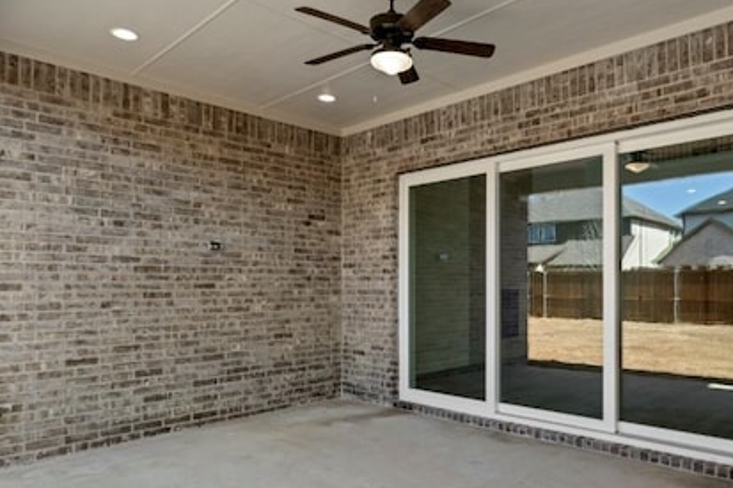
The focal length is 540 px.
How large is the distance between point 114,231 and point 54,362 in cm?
123

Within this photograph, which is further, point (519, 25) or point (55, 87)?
point (55, 87)

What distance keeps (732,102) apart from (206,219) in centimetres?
485

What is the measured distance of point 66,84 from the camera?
515 centimetres

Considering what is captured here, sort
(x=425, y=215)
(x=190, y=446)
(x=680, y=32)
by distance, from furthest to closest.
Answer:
(x=425, y=215) → (x=190, y=446) → (x=680, y=32)

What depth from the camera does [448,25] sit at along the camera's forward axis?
4.12 meters

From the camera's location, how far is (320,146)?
6798 mm

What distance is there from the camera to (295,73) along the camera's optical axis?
5.18 metres

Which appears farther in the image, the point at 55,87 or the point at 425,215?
the point at 425,215

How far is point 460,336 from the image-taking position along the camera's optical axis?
5.68 m

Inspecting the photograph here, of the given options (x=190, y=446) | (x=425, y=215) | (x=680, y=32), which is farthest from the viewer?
(x=425, y=215)

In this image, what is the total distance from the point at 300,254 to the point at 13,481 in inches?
131

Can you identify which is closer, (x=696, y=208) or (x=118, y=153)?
(x=696, y=208)

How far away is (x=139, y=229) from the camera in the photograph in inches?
214

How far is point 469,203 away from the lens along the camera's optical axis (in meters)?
5.66

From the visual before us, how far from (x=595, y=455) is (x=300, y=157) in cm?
455

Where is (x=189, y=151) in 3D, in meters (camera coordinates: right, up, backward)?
(-1.75, 0.92, -5.78)

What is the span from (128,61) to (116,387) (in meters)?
2.91

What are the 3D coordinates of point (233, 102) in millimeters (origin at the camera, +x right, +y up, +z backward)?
(-1372, 1494, -6058)

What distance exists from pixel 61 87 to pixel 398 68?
127 inches

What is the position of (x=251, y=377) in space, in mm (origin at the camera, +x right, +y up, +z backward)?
(-1223, -1458, -6002)

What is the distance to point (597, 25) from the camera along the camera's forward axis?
13.1 ft

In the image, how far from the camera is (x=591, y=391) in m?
4.44
